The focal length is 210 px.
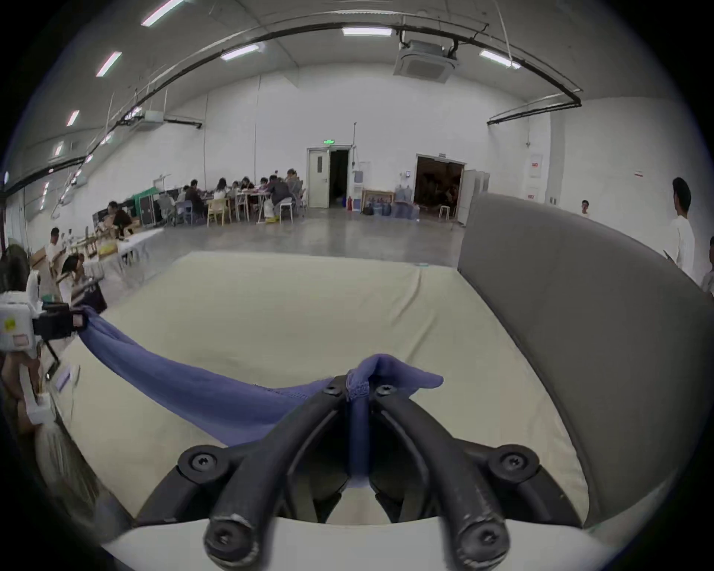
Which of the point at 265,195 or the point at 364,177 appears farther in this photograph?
the point at 364,177

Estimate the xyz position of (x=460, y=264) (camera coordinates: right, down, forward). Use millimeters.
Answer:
(646, -130, 1214)

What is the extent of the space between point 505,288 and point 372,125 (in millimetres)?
6892

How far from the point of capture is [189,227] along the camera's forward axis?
457.9 centimetres

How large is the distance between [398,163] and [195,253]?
6.426 m

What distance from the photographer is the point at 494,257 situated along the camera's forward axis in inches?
33.15

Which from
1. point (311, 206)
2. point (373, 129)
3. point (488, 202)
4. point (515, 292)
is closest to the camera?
point (515, 292)

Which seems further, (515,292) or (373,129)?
(373,129)

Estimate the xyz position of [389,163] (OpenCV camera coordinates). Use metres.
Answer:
(1.051, -3.901, 5.973)

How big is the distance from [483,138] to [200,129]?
10583mm

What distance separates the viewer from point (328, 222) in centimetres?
490.5

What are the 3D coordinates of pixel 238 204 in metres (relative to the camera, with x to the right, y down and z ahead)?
(-3.100, -2.131, 4.743)

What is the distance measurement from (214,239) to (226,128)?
5.734 metres

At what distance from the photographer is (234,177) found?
20.851ft

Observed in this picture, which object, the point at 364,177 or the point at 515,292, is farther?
the point at 364,177

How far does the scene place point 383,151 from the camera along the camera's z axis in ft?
19.035

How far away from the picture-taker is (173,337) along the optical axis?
0.569m

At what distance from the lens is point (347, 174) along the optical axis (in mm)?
6264

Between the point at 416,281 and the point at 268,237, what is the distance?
10.641 ft

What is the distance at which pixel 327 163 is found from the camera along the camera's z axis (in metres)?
6.162

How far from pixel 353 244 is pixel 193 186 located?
4959 millimetres

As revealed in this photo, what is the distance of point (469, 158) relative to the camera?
5.587 meters

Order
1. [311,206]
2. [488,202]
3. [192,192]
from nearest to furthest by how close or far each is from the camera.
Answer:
1. [488,202]
2. [192,192]
3. [311,206]
